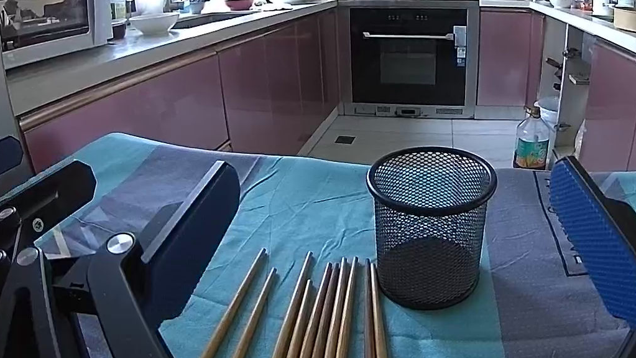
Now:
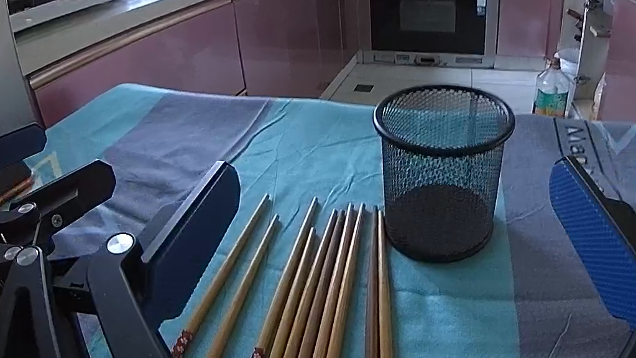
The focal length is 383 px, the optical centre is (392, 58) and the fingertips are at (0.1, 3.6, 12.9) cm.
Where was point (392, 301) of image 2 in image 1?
[387, 345]
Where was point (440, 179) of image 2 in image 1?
[429, 234]
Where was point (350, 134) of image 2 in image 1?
[339, 191]
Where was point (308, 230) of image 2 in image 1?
[304, 282]
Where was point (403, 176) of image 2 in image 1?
[393, 232]
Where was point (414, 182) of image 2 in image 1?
[404, 237]
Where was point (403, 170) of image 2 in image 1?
[394, 226]
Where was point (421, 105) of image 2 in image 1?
[410, 166]
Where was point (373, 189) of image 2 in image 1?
[364, 243]
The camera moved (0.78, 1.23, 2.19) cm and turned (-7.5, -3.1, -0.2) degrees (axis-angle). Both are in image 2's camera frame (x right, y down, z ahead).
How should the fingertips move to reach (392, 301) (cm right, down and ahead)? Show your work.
In image 1: (387, 345)
Lens distortion: too large to triangulate
Depth ≈ 20.2 cm
Right of the camera ≈ 0.0 cm
Down from the camera ≈ 15.0 cm
Offset = (right, down, depth) - fingertips = (0.0, 15.0, 20.2) - (0.1, 3.6, 12.9) = (-0.1, 11.4, 7.3) cm
Would the fingertips close on that exact spot? no
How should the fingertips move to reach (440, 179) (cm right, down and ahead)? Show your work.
In image 1: (429, 234)
Lens distortion: too large to triangulate
Depth ≈ 20.9 cm
Right of the camera ≈ 2.7 cm
Down from the camera ≈ 6.9 cm
Offset = (right, down, depth) - fingertips = (2.7, 6.9, 20.9) - (0.1, 3.6, 12.9) = (2.6, 3.3, 8.0) cm
Would the fingertips close on that exact spot? no
